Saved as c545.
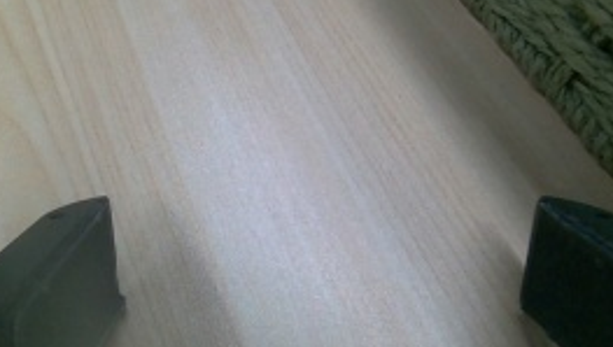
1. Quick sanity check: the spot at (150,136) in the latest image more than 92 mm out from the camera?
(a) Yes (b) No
a
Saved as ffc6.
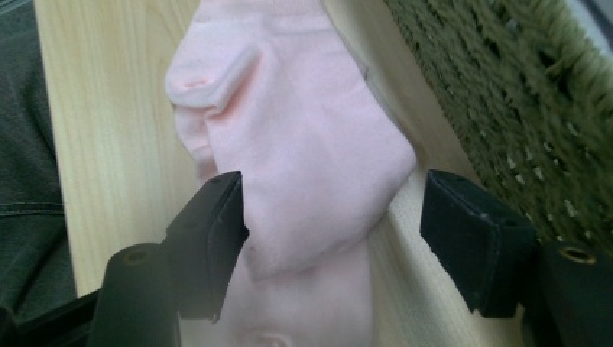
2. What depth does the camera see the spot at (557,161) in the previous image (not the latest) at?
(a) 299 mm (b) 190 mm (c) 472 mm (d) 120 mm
d
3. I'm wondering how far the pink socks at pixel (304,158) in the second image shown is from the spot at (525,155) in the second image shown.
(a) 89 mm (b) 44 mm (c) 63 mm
a
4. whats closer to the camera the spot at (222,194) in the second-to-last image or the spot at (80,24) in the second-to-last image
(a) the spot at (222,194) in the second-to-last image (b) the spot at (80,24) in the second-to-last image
a
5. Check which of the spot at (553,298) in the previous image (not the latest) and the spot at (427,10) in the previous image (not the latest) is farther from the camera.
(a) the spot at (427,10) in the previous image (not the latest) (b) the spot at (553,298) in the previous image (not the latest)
a
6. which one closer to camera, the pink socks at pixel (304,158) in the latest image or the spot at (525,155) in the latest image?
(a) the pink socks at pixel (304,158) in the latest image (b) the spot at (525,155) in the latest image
b
